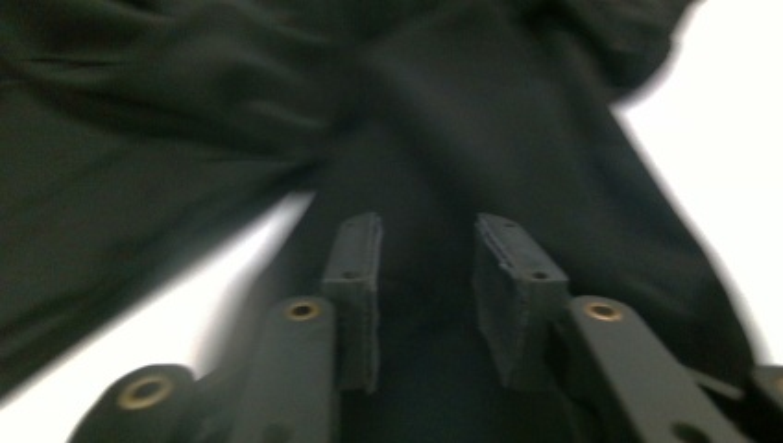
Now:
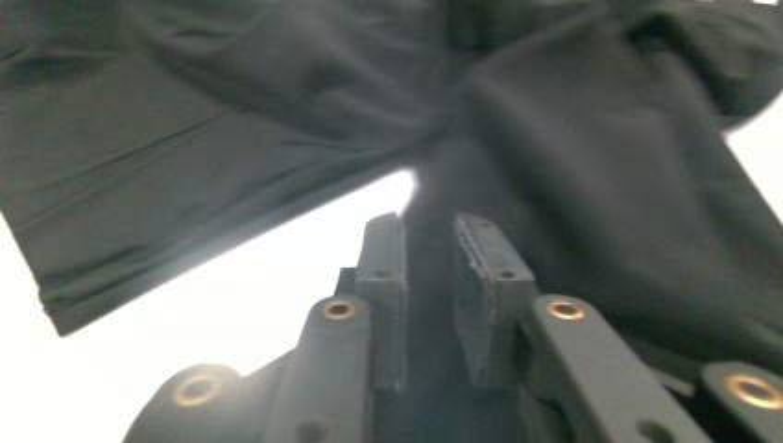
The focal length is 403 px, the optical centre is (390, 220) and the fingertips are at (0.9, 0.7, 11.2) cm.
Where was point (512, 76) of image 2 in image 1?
[419, 64]
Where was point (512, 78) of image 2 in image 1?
[419, 66]
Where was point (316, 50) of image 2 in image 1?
[227, 55]
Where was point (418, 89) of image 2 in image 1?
[326, 86]
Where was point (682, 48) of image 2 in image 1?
[576, 27]
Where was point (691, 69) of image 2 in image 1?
[585, 46]
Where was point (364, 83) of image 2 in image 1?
[276, 85]
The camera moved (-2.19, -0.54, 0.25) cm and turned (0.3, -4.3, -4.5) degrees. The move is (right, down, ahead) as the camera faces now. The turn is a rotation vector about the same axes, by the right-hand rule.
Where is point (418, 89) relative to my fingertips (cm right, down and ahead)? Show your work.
Same point in image 1: (326, 86)
Lens distortion: small
Without the rotation = (326, 86) rotated by (-0.3, 4.3, 4.5) degrees = (367, 86)
Disparity in x = 367 - 418 = -51 px
Pixels from centre = 367 - 390 = -23 px
Depth = (focal length * move right - pixels from centre * move ahead) / disparity = (403 * (-2.19) - (-23) * 0.25) / (-51) = (-882.57 - (-5.75)) / (-51) = -876.82 / (-51) = 17.2 cm
Right of the camera = (x - centre x) * depth / focal length = (418 - 390) * 17.2 / 403 = 1.2 cm
Down from the camera = (y - centre y) * depth / focal length = (89 - 220) * 17.2 / 403 = -5.6 cm
From the fingertips = (right, down, depth) - fingertips = (1.2, -5.6, 17.2) - (0.9, 0.7, 11.2) = (0.3, -6.3, 6.0) cm
Between the fingers? no
